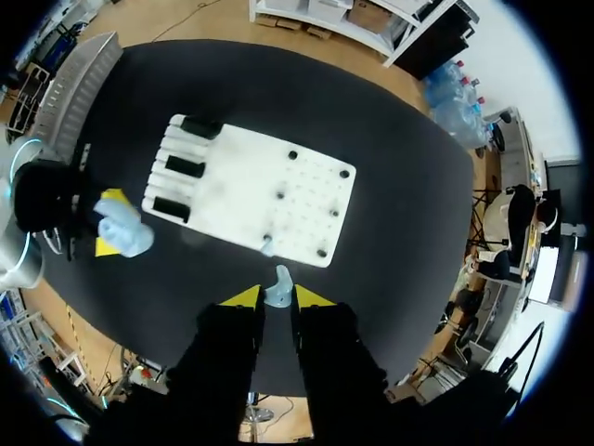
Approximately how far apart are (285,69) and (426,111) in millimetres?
1561

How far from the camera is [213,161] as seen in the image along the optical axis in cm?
25.2

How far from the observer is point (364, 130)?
0.28 m

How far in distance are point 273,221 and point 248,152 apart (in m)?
0.10

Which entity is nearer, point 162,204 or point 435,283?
point 162,204

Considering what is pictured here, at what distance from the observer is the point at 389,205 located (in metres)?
0.29

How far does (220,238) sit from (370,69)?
157.1cm

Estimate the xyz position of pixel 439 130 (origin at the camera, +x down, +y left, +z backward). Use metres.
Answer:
(-0.195, -0.349, -0.309)

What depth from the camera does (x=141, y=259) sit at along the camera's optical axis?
0.816ft

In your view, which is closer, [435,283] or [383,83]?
[435,283]

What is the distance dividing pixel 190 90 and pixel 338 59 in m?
1.31

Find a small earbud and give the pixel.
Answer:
(279, 287)

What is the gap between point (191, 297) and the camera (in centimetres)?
26.2

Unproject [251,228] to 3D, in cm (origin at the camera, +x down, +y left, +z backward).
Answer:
(1.5, 4.6, -26.4)

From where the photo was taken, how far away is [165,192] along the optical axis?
245 millimetres

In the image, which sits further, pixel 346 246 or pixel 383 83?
pixel 383 83

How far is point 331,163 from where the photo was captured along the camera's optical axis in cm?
27.3

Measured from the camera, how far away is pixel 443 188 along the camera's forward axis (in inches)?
12.27
